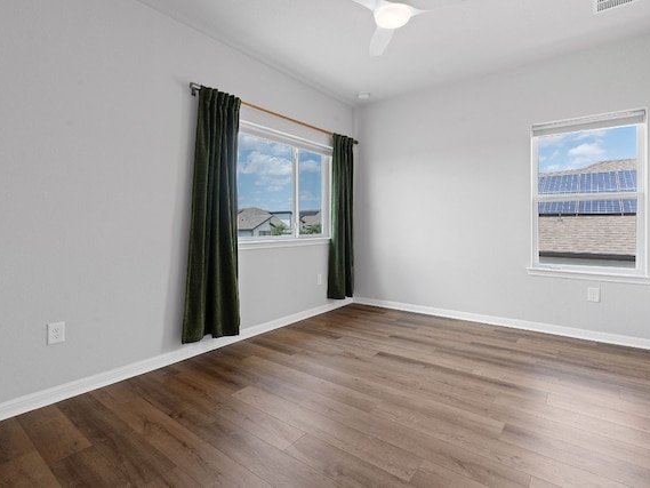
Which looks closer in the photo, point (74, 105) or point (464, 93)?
point (74, 105)

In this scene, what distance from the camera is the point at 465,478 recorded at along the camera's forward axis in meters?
1.41

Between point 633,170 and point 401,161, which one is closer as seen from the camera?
point 633,170

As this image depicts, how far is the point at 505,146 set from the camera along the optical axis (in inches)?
138

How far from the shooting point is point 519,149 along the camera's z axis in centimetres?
342

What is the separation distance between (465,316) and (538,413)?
75.9 inches

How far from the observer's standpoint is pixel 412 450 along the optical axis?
1600 mm

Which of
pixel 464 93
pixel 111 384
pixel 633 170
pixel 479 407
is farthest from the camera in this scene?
pixel 464 93

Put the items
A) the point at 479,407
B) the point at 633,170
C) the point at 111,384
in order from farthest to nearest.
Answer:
the point at 633,170 → the point at 111,384 → the point at 479,407

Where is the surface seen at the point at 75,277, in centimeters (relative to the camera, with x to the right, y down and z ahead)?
(-153, 20, 222)

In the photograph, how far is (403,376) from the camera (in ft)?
7.89

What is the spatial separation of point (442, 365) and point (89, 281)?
2.48m

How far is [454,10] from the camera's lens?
2524 millimetres

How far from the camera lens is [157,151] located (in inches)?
102

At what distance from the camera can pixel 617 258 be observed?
3071mm

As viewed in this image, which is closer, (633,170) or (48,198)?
(48,198)

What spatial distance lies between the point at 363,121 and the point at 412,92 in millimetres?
724

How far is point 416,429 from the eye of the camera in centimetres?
177

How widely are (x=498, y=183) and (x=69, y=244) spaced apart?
144 inches

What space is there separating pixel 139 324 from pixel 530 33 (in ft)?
12.4

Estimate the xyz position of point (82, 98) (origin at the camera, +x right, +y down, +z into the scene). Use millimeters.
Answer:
(-1495, -898, 2221)

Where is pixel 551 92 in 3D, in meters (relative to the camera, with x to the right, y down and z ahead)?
(2.12, -1.42, 3.24)

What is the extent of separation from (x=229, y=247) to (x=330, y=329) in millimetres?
1330
